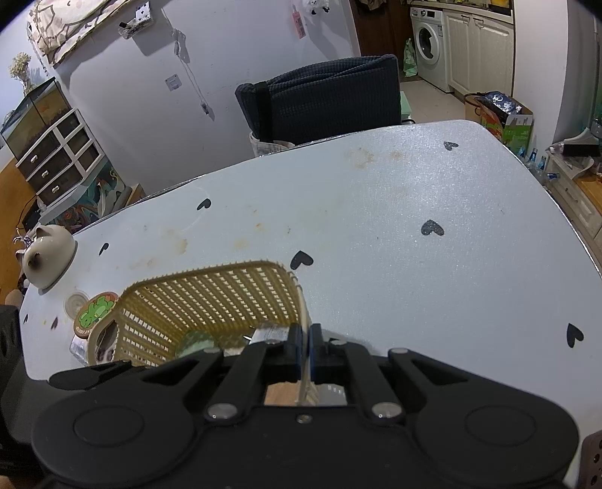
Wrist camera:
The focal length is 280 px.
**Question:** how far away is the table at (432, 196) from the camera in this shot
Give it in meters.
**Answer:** About 0.336 m.

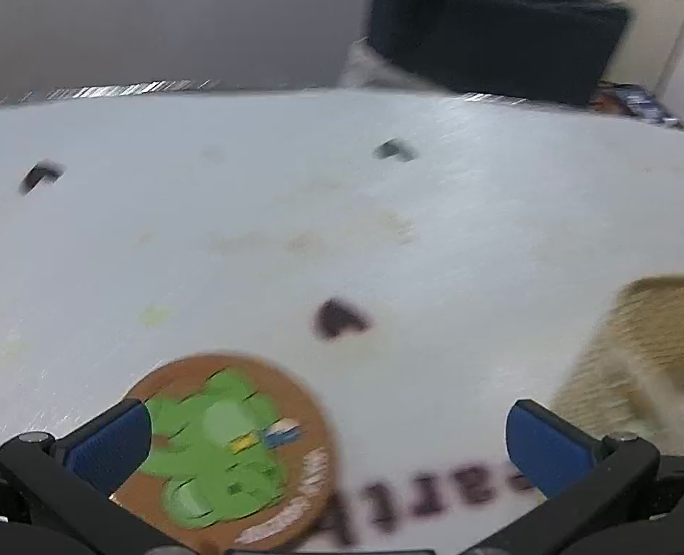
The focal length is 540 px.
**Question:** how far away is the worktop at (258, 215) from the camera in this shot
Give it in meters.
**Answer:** About 0.330 m.

